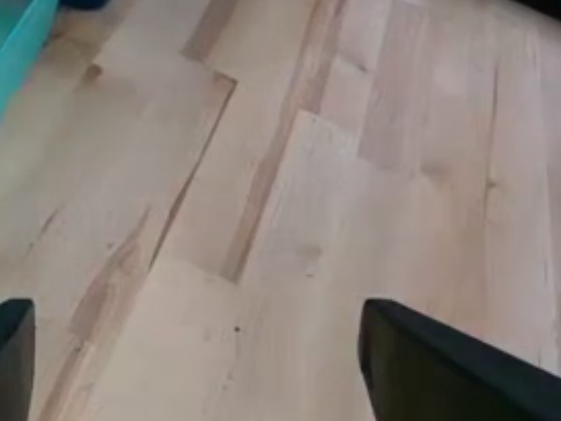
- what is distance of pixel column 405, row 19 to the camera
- Maybe 57.7 centimeters.
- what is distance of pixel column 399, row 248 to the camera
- Maybe 40.4 centimeters.
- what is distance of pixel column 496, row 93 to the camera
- Maybe 55.3 centimeters.
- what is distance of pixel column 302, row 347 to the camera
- Maybe 33.4 centimeters.
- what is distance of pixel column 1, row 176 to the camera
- Maybe 32.4 centimeters.
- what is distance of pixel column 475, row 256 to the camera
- Maybe 42.3 centimeters.
